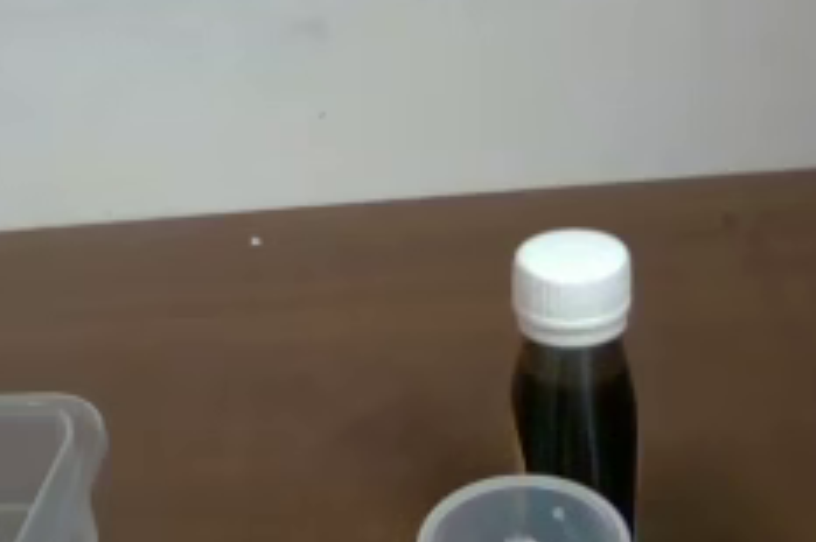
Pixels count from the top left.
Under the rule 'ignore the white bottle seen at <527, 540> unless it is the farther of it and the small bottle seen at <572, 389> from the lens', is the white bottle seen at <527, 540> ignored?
yes
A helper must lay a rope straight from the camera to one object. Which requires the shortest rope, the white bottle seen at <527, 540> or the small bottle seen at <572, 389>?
the white bottle
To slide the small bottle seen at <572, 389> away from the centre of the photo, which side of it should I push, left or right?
left
